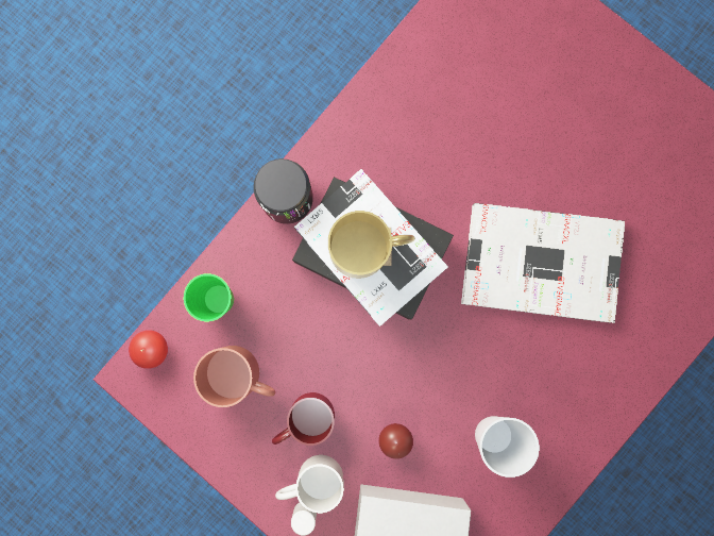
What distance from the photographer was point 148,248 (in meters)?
1.806

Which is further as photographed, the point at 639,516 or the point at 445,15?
the point at 639,516

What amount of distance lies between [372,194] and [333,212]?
68 millimetres

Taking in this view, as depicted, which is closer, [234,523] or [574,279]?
[574,279]

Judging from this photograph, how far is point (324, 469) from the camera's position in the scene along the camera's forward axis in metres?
1.179

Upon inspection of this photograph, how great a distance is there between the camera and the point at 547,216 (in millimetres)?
1197

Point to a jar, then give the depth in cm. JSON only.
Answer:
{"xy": [284, 190], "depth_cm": 108.5}

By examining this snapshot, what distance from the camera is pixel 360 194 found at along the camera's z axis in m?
1.135

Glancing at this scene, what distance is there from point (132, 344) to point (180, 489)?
0.764 metres

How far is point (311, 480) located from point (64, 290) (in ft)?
3.138

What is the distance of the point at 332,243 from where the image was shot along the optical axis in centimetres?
110.4

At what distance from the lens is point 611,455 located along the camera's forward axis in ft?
3.917

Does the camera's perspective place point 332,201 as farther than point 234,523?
No

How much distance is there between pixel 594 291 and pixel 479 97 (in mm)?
372

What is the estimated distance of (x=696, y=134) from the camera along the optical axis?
1.232 metres

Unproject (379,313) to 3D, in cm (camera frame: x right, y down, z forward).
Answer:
(3.5, 7.0, 112.3)

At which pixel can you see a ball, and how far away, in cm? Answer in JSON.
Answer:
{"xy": [395, 440], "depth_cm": 113.4}

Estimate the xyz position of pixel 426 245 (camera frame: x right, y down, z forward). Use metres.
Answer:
(0.108, -0.036, 1.132)

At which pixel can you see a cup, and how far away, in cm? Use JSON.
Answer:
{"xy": [207, 297], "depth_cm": 119.4}

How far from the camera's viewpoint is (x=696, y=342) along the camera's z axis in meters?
1.209

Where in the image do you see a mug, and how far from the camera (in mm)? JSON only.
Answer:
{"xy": [317, 485], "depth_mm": 1177}
